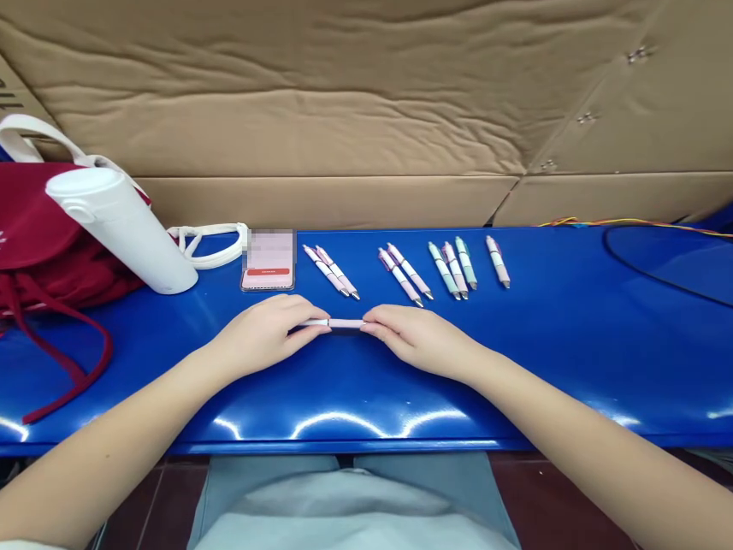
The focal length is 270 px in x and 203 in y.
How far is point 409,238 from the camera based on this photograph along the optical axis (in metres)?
0.491

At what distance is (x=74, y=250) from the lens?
0.776 ft

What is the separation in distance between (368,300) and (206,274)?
9.74 inches

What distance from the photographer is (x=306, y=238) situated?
454 mm

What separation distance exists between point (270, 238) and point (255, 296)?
14.9 cm

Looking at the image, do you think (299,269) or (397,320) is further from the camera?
(299,269)

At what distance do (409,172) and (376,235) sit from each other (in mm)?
139

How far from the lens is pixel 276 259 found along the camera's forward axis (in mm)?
406

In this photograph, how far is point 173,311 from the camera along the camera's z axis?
318 mm

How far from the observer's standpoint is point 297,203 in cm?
43.9

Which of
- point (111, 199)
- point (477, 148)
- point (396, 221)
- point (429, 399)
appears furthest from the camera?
point (396, 221)

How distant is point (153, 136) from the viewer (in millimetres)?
299

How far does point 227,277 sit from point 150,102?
0.307 meters

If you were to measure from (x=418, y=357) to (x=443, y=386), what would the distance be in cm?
7.1

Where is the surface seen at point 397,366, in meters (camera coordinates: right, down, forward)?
(0.030, 0.128, 0.309)

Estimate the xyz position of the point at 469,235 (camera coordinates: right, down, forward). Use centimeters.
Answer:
(17.9, -9.6, 52.7)

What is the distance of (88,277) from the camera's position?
0.852 feet

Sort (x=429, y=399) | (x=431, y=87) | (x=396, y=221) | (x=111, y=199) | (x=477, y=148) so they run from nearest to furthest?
(x=111, y=199) < (x=429, y=399) < (x=431, y=87) < (x=477, y=148) < (x=396, y=221)

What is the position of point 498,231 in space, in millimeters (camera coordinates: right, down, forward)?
(238, -109, 557)

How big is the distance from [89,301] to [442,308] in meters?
0.451

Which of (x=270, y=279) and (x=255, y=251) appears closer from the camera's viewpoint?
(x=270, y=279)

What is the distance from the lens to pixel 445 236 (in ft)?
1.680

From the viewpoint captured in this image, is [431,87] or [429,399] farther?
[431,87]
